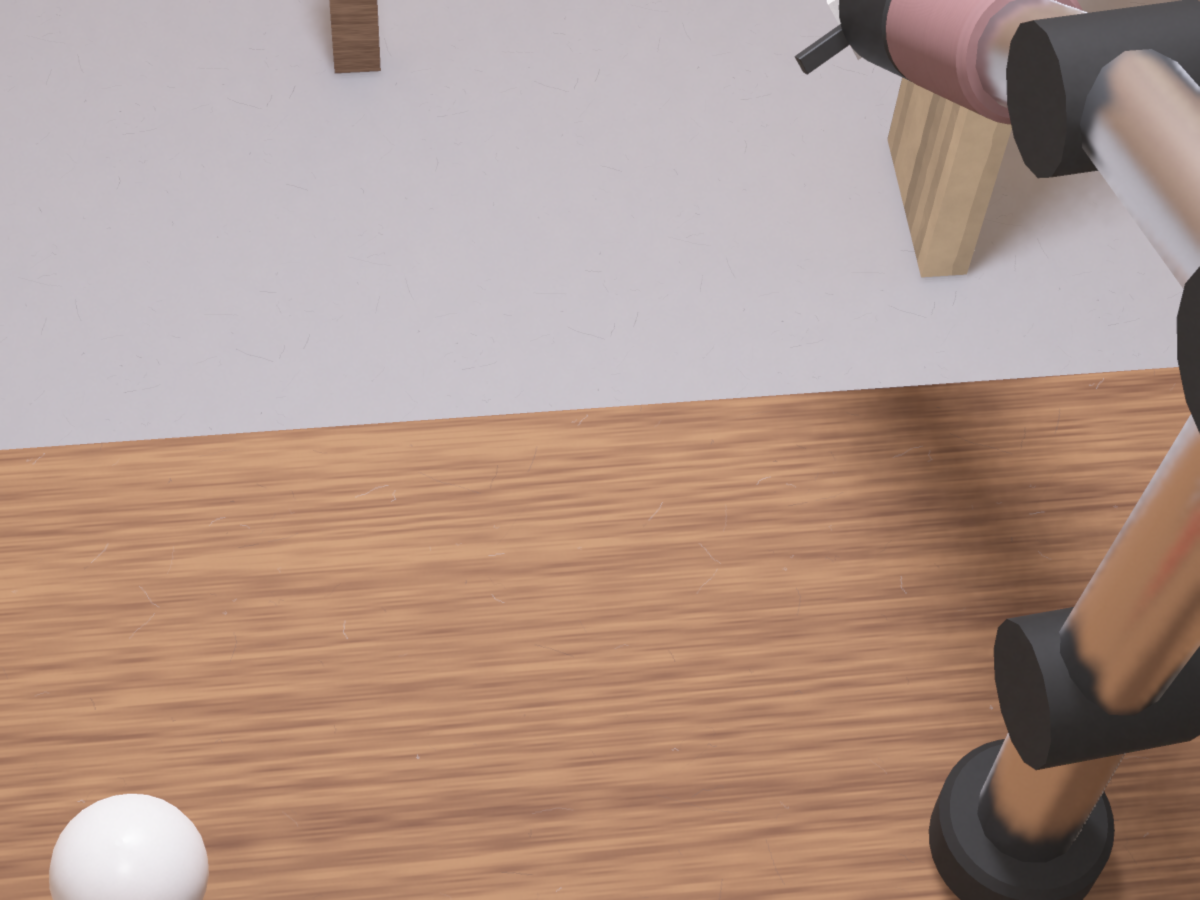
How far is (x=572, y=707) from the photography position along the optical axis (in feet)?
3.416

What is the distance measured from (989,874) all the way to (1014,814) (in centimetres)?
3.9

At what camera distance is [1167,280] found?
232.6cm

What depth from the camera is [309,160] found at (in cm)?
235.6

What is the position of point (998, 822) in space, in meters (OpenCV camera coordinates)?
(0.172, 0.161, 0.961)

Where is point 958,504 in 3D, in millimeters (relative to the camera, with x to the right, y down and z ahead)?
(179, 27, 1113)

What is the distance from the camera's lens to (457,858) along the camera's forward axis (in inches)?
39.28

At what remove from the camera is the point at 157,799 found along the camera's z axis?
953 mm

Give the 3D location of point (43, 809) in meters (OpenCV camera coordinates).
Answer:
(-0.250, 0.161, 1.000)

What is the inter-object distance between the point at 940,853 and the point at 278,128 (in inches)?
61.49

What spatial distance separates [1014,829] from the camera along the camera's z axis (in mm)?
953

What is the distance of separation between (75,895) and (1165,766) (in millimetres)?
496

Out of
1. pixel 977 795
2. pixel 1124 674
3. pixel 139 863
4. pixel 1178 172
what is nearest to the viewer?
pixel 1178 172

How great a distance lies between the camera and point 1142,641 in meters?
0.792

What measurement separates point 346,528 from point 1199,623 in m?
0.457

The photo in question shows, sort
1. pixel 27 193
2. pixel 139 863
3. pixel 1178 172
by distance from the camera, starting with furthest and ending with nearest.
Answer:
pixel 27 193
pixel 139 863
pixel 1178 172

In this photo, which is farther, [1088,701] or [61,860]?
[61,860]

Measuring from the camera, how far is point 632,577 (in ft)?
3.545

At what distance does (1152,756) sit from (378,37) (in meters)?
1.541

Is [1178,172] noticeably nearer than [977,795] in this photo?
Yes

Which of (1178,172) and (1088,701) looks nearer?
(1178,172)

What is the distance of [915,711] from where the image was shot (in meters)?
1.049

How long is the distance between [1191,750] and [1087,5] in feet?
5.411
